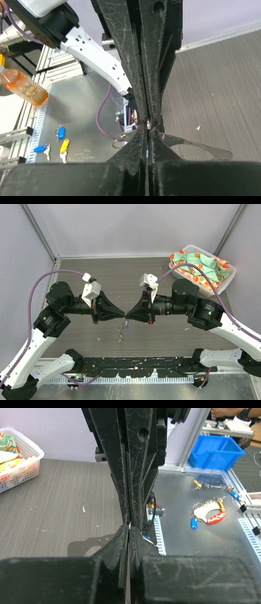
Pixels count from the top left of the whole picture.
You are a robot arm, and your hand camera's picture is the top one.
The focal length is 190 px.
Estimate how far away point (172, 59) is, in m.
0.178
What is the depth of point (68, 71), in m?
0.840
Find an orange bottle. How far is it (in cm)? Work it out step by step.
Position in the image: (21, 86)
Edges: (13, 93), (25, 74)
Span in the image = sqrt((25 - 13)**2 + (93 - 74)**2) = 22 px
Physical span ~ 8.1 cm
Distance from the camera = focal length * physical span / span in the image = 190 * 8.1 / 22 = 70.0 cm
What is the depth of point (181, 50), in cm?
72.7
